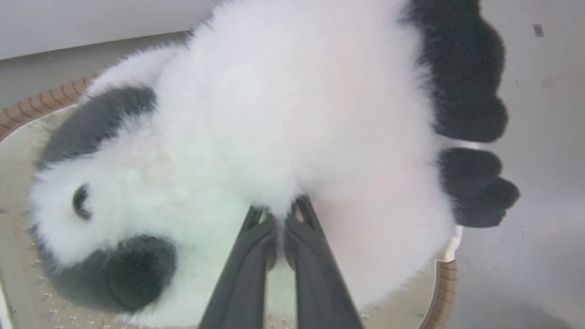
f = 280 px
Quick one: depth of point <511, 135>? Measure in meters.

I'd estimate 0.386 meters.

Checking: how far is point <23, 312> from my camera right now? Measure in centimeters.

That's 17.9 centimeters.

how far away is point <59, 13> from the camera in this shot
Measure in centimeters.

About 24.1 centimeters.

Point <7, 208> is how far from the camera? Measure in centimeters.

Maybe 17.9 centimeters.

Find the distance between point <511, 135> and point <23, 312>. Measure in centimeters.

Roughly 54.7 centimeters.

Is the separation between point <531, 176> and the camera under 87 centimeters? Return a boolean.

True

